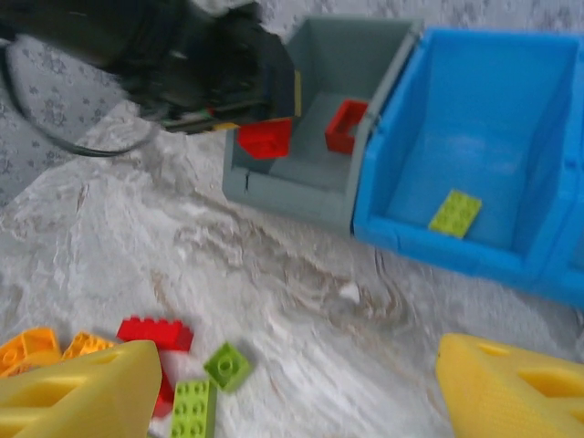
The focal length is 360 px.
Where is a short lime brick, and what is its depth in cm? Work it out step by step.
Location: (228, 367)
Opposite edges: (213, 354), (242, 383)
Size in the image = sqrt((242 - 213)^2 + (383 - 354)^2) = 41 px
Real size ≈ 3.5 cm
Depth = focal length * real size / size in the image = 360 * 3.5 / 41 = 30.7 cm
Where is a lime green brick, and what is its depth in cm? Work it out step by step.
Location: (459, 210)
Opposite edges: (442, 206), (471, 223)
Size in the image = sqrt((471 - 442)^2 + (223 - 206)^2) = 34 px
Real size ≈ 3.1 cm
Depth = focal length * real size / size in the image = 360 * 3.1 / 34 = 32.8 cm
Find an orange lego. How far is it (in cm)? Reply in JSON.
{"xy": [33, 349], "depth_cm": 34.1}
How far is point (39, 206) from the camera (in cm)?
51.6
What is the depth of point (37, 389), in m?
0.070
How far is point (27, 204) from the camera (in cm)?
52.2
